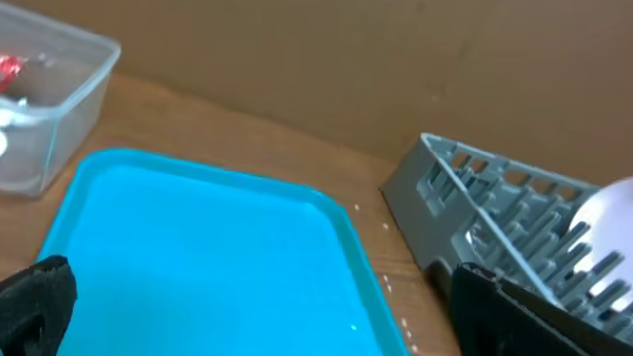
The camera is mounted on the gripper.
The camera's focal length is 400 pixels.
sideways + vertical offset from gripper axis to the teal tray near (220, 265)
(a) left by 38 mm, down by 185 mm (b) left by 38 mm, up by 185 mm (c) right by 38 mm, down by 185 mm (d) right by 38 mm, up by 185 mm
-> (a) left by 38 mm, down by 185 mm
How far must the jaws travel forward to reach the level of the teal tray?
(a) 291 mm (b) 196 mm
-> (b) 196 mm
